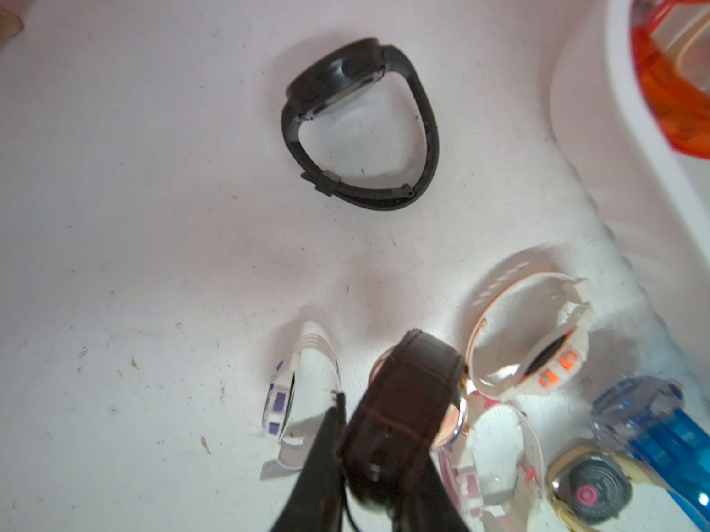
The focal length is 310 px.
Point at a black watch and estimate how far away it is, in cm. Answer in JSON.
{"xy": [356, 65], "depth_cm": 11.5}
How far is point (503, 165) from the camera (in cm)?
14.7
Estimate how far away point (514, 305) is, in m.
0.154
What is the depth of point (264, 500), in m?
0.187
